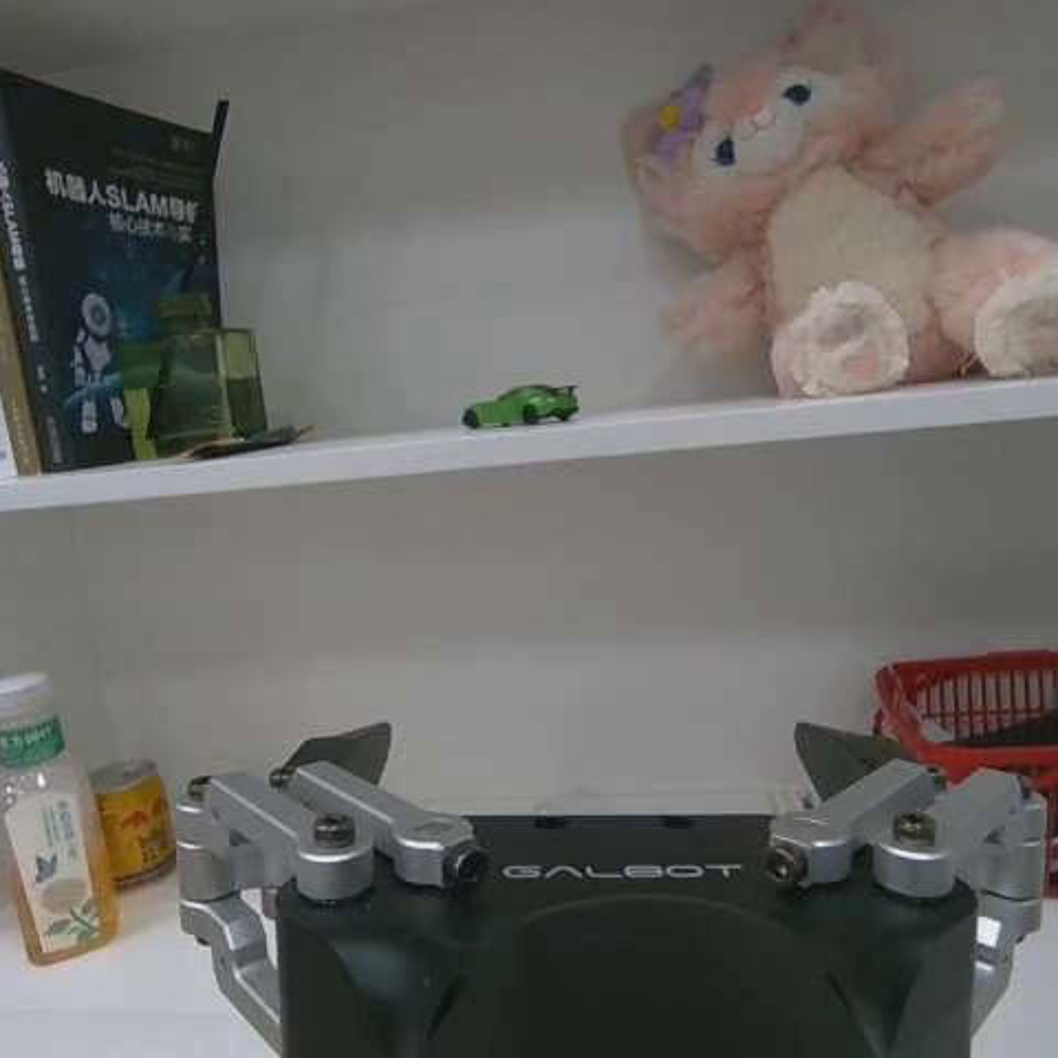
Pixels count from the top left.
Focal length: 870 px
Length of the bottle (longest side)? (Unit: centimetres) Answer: 20.4
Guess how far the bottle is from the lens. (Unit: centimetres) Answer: 59.7
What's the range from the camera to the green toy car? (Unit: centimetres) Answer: 54.3
